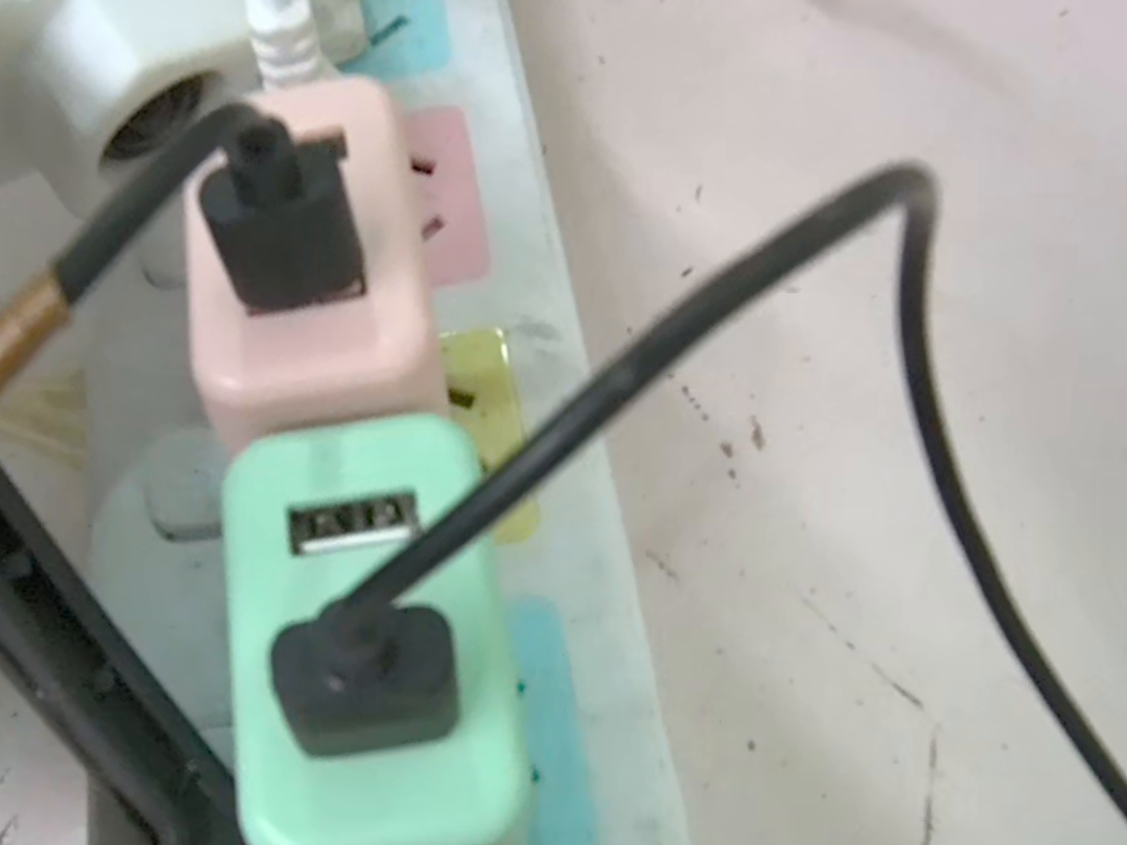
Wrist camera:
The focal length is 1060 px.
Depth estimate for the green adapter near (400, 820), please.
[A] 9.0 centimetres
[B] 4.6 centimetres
[A] 9.0 centimetres
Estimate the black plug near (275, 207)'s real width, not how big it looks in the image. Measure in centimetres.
1.3 centimetres
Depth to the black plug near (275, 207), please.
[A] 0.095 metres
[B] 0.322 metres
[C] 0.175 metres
[A] 0.095 metres
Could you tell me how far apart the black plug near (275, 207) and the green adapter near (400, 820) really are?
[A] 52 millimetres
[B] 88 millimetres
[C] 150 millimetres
[A] 52 millimetres
